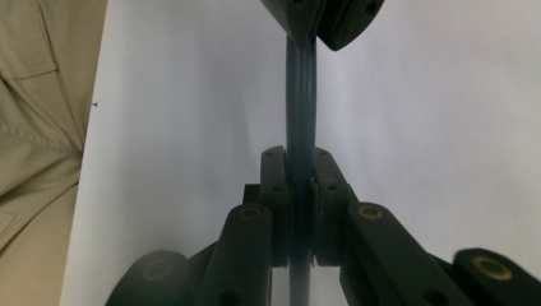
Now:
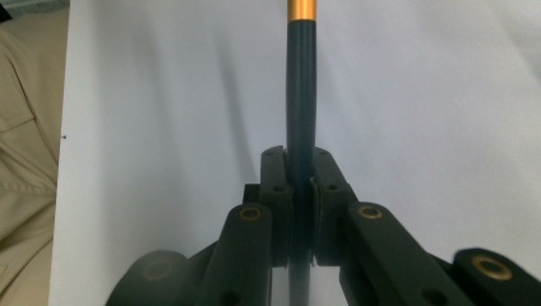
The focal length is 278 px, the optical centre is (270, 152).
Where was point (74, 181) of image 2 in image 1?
[100, 153]
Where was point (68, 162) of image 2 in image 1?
[96, 132]
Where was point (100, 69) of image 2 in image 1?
[139, 37]
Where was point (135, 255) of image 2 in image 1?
[155, 241]
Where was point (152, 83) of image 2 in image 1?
[192, 62]
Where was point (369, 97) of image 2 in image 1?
[416, 118]
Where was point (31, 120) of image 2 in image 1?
[53, 71]
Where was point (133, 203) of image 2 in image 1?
[158, 187]
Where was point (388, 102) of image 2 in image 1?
[435, 127]
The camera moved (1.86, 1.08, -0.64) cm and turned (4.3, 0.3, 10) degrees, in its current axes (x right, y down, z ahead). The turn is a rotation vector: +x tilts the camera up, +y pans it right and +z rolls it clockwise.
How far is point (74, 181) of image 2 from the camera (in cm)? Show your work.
Same point in image 1: (100, 153)
Lens distortion: small
Corrected for the turn = (100, 153) rotated by (-4.3, -0.3, -10) degrees = (101, 204)
Shift in x = 101 − 74 = 27 px
Pixels from centre = 101 − 270 = -169 px
Depth = (focal length × move right − pixels from centre × move ahead) / shift = (278 × 1.86 − (-169) × (-0.64)) / 27 = (517.08 − 108.16) / 27 = 408.92 / 27 = 15.1 cm
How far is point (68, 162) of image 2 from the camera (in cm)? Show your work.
Same point in image 1: (96, 132)
Lens distortion: small
Corrected for the turn = (96, 132) rotated by (-4.3, -0.3, -10) degrees = (95, 184)
Shift in x = 95 − 68 = 27 px
Pixels from centre = 95 − 270 = -175 px
Depth = (focal length × move right − pixels from centre × move ahead) / shift = (278 × 1.86 − (-175) × (-0.64)) / 27 = (517.08 − 112) / 27 = 405.08 / 27 = 15.0 cm
